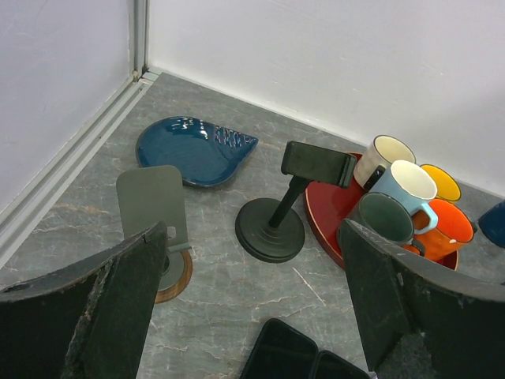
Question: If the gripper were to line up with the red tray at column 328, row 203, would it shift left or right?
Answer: right

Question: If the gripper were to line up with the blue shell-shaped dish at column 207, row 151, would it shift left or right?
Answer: left

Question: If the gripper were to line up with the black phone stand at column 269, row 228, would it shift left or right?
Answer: right

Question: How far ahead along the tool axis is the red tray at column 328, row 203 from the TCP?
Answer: approx. 26.1 cm

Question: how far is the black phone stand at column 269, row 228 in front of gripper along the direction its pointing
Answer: approx. 17.6 cm

